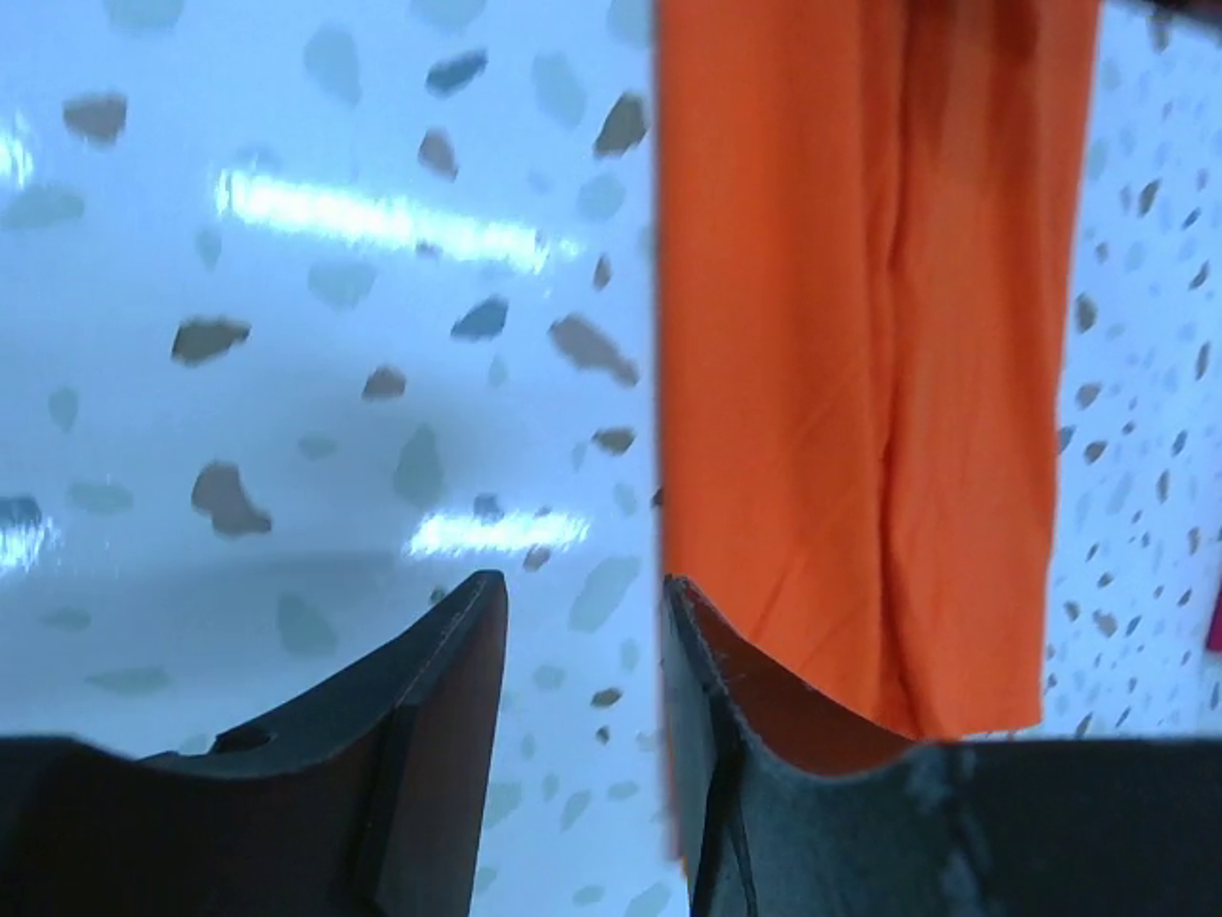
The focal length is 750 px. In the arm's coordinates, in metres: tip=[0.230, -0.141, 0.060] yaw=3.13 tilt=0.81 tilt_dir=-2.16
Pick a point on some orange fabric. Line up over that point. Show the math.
Orange fabric: at (871, 157)
Where the gripper would land: (481, 522)
Error right in the image: about 0.127 m
Error up in the image: about 0.103 m
Image right, in the arm's axes = (cos(yaw), sin(yaw)) = (cos(3.13), sin(3.13)) = (-1.000, 0.012)
Image up, in the arm's axes = (-sin(yaw), cos(yaw)) = (-0.012, -1.000)
Move = error right * image right + error up * image up = 0.127 * (-1.000, 0.012) + 0.103 * (-0.012, -1.000) = (-0.128, -0.101) m
Target = tip + move = (0.230, -0.141) + (-0.128, -0.101) = (0.102, -0.242) m
Distance to move = sqrt((-0.128)^2 + (-0.101)^2) = 0.163 m
Lined up before the move (within 0.02 m)? 0.163 >= 0.02, so no
